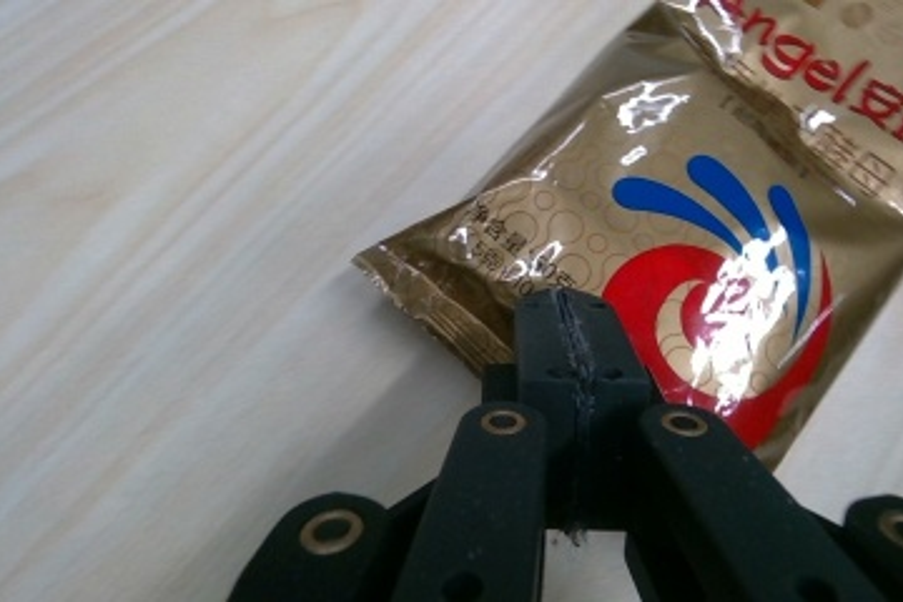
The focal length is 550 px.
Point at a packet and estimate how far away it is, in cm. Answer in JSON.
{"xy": [721, 191], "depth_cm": 10.2}
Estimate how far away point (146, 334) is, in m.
0.119
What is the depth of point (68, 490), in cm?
10.9
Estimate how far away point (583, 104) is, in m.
0.111
